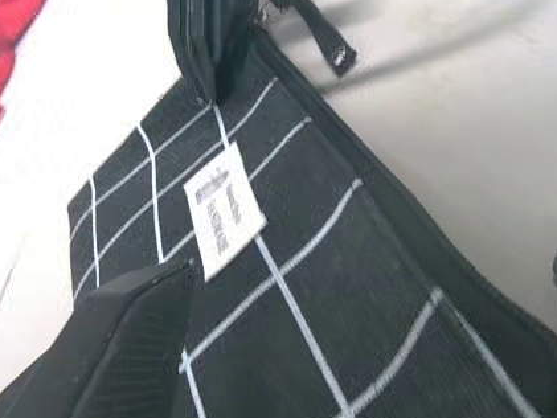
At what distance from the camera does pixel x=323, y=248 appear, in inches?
4.8
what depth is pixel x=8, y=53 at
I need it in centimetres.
61.3
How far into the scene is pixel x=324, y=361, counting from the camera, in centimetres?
10.6
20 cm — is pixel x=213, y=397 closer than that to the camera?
yes
